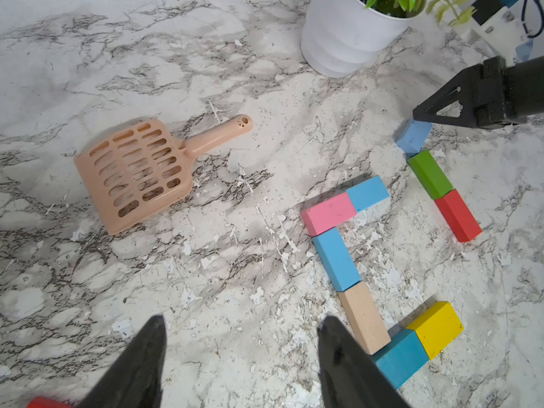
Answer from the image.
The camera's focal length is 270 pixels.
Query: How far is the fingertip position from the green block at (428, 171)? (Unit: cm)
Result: 37.4 cm.
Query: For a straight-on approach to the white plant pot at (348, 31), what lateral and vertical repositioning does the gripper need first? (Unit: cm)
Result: 12.6 cm to the right and 8.5 cm up.
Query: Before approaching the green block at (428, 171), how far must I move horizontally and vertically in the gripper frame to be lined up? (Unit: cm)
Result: 25.3 cm to the right and 7.5 cm down.
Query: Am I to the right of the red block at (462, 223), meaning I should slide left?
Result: No.
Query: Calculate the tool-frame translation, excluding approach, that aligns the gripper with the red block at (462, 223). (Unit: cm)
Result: 28.8 cm to the right and 12.4 cm down.
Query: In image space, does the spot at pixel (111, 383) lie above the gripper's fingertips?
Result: No.
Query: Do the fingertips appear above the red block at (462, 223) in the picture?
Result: No.
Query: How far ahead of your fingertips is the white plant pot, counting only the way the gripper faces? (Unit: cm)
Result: 29.1 cm.
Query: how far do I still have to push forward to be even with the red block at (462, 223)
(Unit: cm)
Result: 22.3 cm.
